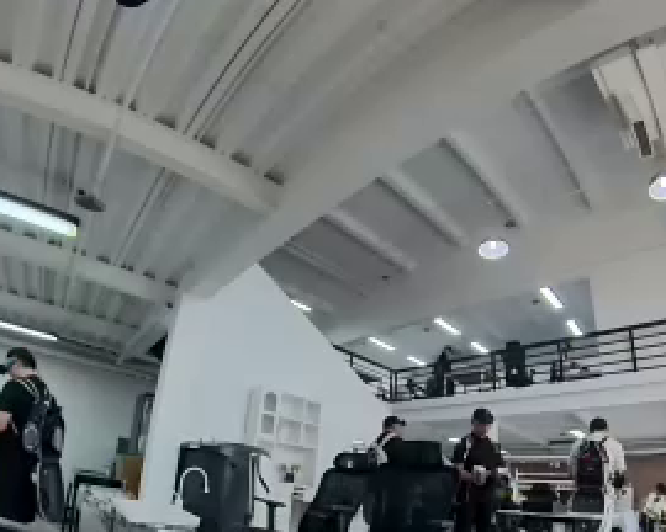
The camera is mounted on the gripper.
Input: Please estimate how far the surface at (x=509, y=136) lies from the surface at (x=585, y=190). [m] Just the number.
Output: 1.87
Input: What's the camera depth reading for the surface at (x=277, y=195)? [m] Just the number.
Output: 2.46
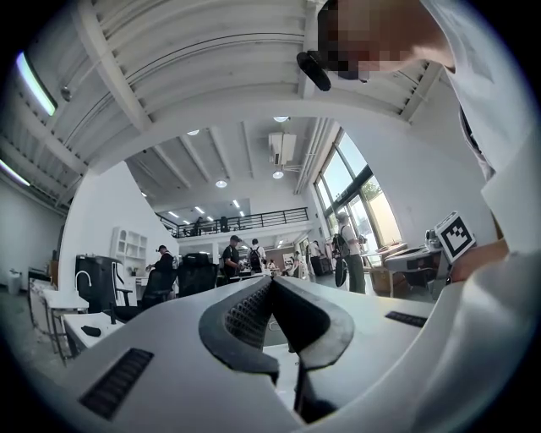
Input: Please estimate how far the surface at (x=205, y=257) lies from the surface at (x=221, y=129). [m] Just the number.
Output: 5.45
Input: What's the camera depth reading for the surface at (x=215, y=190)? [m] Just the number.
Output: 7.53
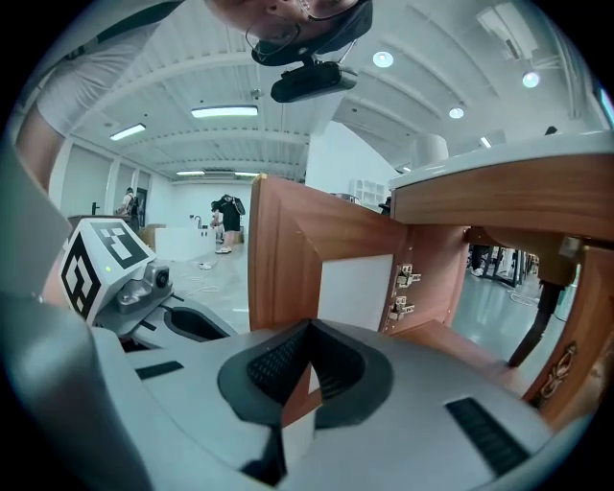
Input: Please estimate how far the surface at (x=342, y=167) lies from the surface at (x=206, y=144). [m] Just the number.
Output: 3.93
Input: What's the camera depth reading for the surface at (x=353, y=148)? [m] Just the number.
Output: 3.57
